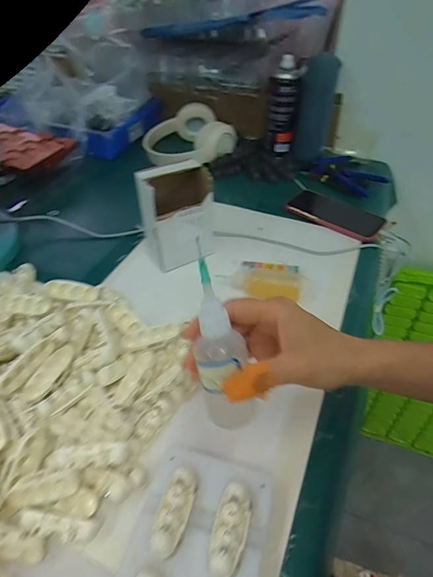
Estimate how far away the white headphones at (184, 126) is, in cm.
79.3
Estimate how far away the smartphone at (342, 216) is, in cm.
63.6
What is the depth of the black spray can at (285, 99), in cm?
75.2
